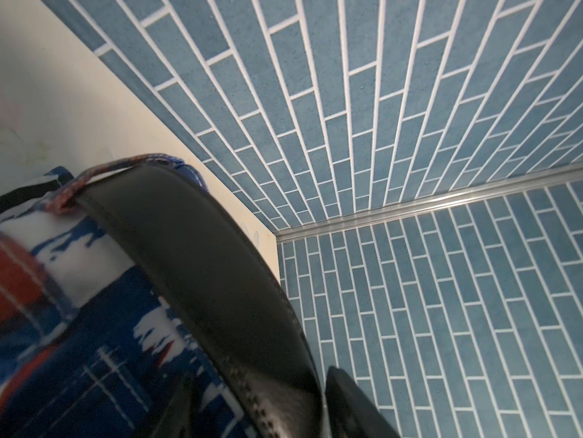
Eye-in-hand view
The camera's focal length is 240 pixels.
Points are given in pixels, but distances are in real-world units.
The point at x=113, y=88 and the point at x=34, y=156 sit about 13.0 centimeters from each other.
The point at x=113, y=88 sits 26.0 centimeters from the camera.
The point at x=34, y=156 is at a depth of 16.8 centimeters.
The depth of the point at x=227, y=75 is 29.4 centimeters.
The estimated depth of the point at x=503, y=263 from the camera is 64.4 centimeters.
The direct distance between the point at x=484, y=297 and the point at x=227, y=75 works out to 71.4 centimeters.
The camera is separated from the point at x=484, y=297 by 63.3 centimeters.
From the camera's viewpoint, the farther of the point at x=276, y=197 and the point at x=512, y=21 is the point at x=276, y=197.
